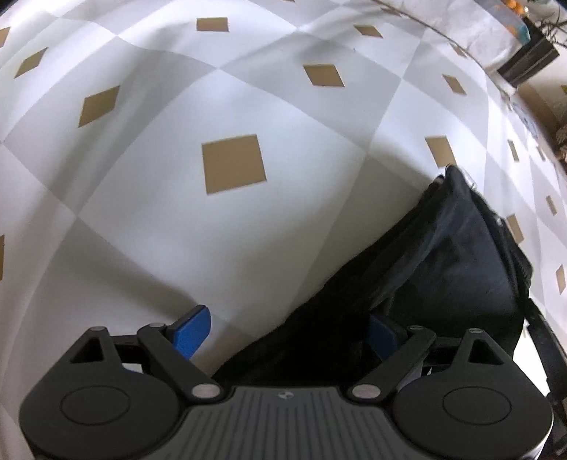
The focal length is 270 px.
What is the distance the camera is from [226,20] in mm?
289

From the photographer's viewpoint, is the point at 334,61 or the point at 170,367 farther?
the point at 334,61

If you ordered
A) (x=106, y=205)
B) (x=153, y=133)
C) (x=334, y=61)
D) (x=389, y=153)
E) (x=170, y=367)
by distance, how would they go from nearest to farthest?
(x=170, y=367) < (x=106, y=205) < (x=153, y=133) < (x=389, y=153) < (x=334, y=61)

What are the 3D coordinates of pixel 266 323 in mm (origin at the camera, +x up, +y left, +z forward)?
(-58, 10, 161)

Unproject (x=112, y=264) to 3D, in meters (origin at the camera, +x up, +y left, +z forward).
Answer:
(-0.021, 0.112, 0.152)

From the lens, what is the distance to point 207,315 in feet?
0.434

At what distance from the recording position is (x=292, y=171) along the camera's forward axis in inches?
7.73

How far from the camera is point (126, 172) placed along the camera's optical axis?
176 mm

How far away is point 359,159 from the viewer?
0.225 metres

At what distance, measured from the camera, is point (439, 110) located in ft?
1.022

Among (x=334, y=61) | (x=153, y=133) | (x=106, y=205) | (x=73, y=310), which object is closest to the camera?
(x=73, y=310)

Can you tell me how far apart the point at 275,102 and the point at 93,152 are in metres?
0.166

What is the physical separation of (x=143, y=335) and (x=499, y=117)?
24.22 inches

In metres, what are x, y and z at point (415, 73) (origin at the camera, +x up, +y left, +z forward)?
(0.241, -0.199, 0.330)

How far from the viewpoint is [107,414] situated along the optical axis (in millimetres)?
42

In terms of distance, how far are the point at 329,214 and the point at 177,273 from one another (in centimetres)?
10.9

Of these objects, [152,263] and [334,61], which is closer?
[152,263]

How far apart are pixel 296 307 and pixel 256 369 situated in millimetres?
47

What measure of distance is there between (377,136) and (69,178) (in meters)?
0.296

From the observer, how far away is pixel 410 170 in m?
0.256

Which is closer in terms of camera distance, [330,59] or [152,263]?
[152,263]

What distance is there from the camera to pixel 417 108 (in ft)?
0.989

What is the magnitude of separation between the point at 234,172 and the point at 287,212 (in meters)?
0.047
